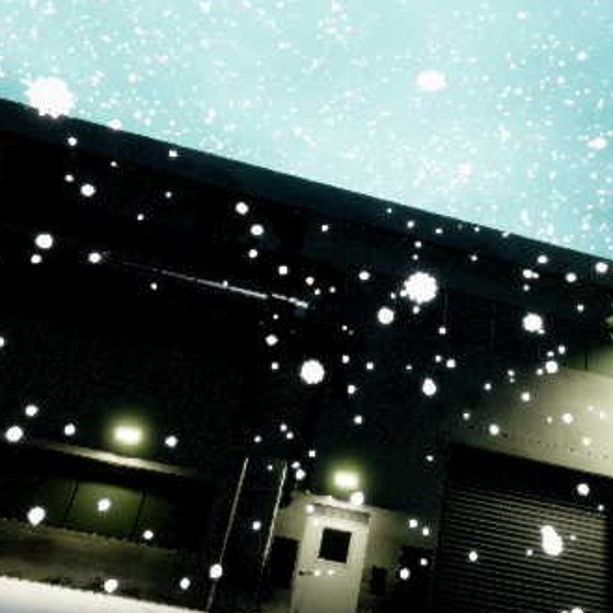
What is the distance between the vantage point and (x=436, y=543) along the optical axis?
1520cm

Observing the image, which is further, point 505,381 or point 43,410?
point 505,381

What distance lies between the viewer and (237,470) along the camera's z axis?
50.1 feet

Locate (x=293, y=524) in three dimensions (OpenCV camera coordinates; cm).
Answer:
(-16, 500, 1502)

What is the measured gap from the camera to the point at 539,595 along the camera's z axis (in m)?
15.4

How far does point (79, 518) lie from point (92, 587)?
143 centimetres

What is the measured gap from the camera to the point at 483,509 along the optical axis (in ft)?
52.0

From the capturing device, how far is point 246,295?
50.2ft

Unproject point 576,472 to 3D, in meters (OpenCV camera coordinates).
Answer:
(7.41, 4.43, 16.17)

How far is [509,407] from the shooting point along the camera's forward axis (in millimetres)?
16413

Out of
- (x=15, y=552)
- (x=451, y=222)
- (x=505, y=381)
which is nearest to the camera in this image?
(x=15, y=552)

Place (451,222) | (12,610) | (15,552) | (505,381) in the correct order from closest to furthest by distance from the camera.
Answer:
(12,610) → (15,552) → (505,381) → (451,222)

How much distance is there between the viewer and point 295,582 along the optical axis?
14741 millimetres

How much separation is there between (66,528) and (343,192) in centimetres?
1072

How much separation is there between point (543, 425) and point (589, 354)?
2.79 m

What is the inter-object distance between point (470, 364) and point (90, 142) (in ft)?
40.7

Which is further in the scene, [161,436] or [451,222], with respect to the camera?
[451,222]

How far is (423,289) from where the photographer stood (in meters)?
2.89

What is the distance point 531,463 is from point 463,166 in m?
12.0

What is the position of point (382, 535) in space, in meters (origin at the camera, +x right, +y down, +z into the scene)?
(1.97, 5.39, 15.14)

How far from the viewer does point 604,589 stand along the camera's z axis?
51.0 ft

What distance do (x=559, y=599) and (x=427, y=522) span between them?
12.7 ft

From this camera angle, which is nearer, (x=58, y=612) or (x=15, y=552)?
(x=58, y=612)
